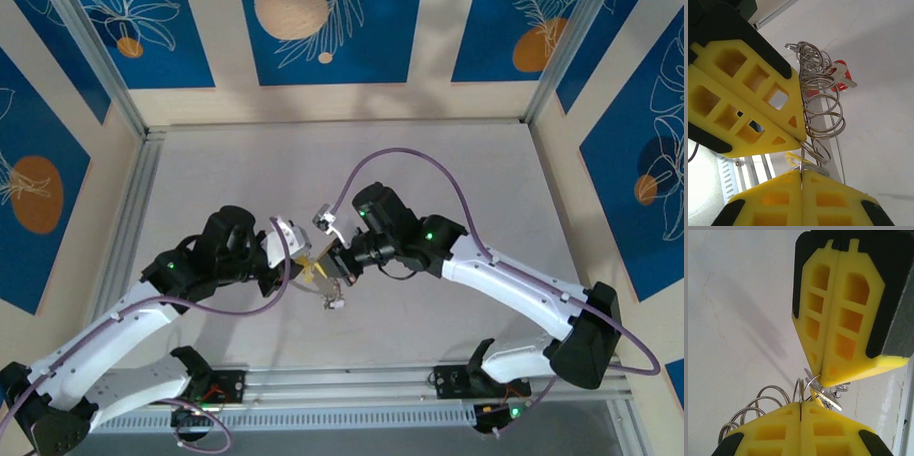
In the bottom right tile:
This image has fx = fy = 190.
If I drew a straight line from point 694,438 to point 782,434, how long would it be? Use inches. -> 11.7 in
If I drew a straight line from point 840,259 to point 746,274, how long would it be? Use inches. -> 17.2 in
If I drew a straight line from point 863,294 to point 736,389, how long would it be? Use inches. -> 12.1 in
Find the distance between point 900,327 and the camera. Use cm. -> 6.3 cm
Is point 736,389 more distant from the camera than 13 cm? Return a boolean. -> true
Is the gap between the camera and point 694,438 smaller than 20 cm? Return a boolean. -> false
